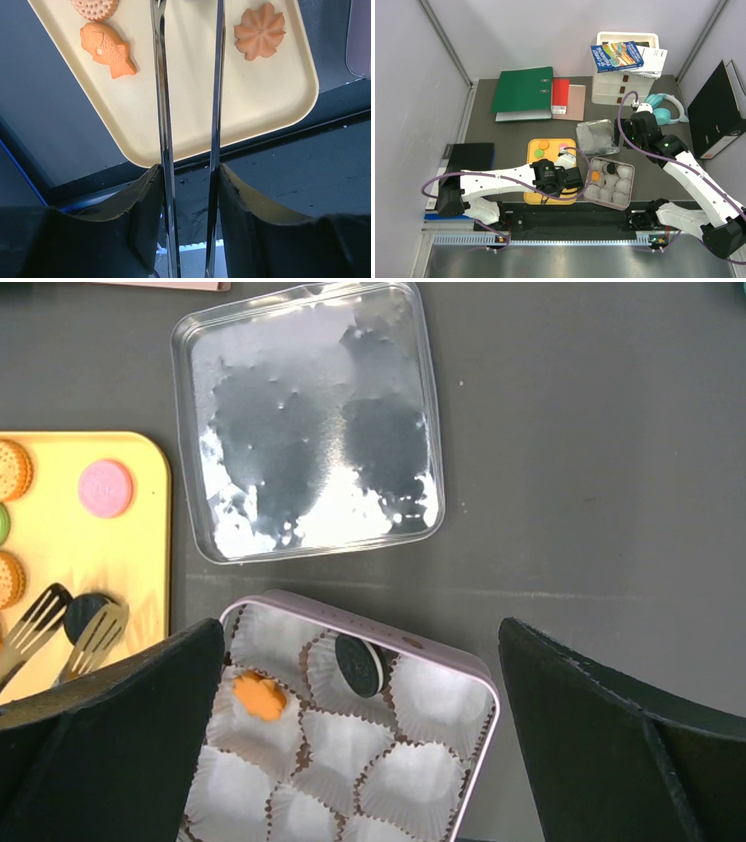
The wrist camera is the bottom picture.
How far from the camera would you say the black round cookie at 360,663 is? Report lengths in m.
From the viewpoint of this photo, the black round cookie at 360,663 is 0.304 meters away.
how far away is the dark grey worktop at 585,453 from the camera in this shot
Report lengths in m.
The z-distance from the camera to the dark grey worktop at 585,453 is 0.311 meters.
I need to know if the pink round cookie at 105,487 is closer than 0.17 meters to the camera.
No
How far into the scene is the orange flower-shaped cookie at 260,693, counting from the camera? Report lengths in m.
By my estimate, the orange flower-shaped cookie at 260,693 is 0.320 meters from the camera.
Which is closer: the pale pink square tin at 493,719, pixel 287,764?
In this photo, of the pale pink square tin at 493,719 and pixel 287,764, the one closer to the camera is the pale pink square tin at 493,719.
How far into the scene is pixel 546,565, counting from the camera? Report lengths in m.
From the viewpoint of this photo, pixel 546,565 is 0.317 meters away.
How far do you reckon the pink round cookie at 105,487 is from the black round cookie at 360,663? Report lengths in m.
The 3D distance between the pink round cookie at 105,487 and the black round cookie at 360,663 comes to 0.240 meters.
Say which is nearer to the lens: pixel 607,509 or pixel 186,782.
In this photo, of pixel 607,509 and pixel 186,782, the one closer to the camera is pixel 186,782.
